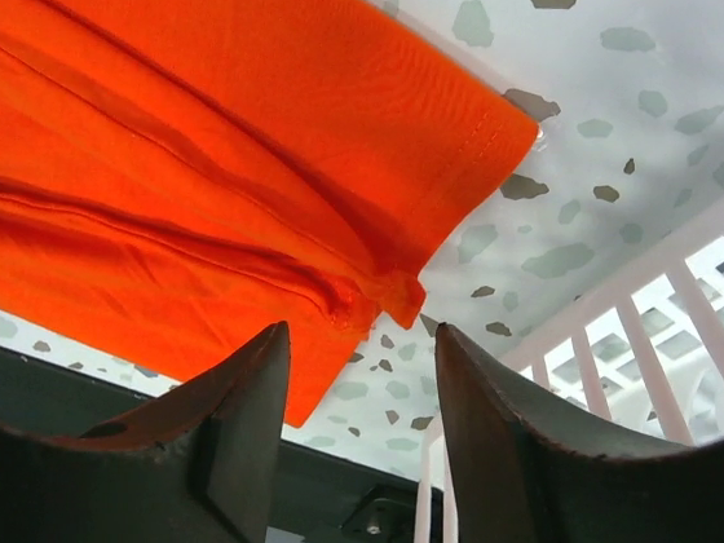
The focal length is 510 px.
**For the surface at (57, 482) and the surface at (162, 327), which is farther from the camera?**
surface at (162, 327)

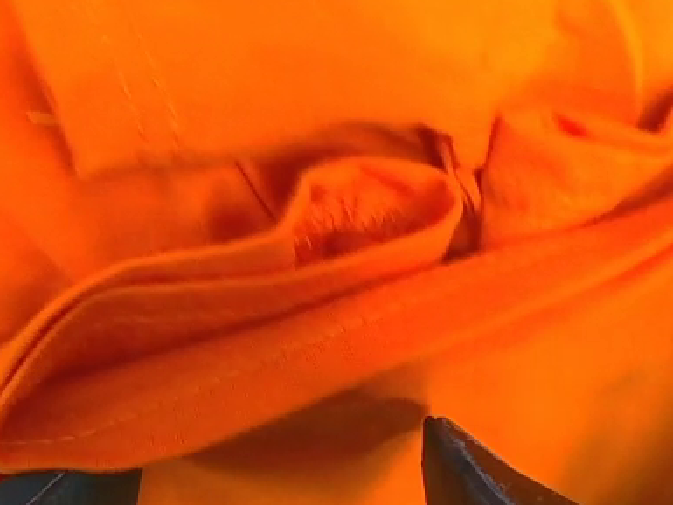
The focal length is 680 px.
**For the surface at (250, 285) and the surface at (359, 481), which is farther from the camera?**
surface at (359, 481)

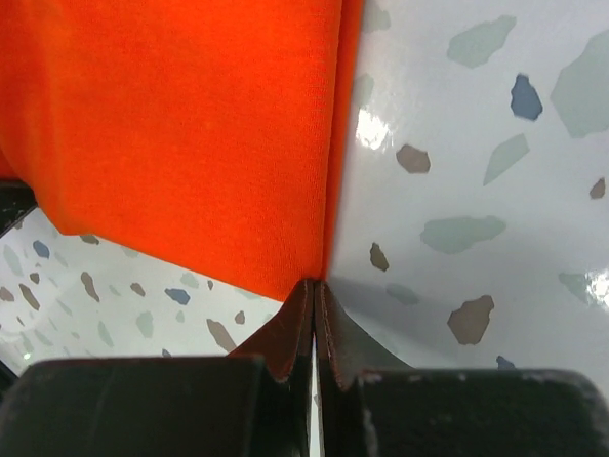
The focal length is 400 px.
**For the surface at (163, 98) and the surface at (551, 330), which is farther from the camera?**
surface at (163, 98)

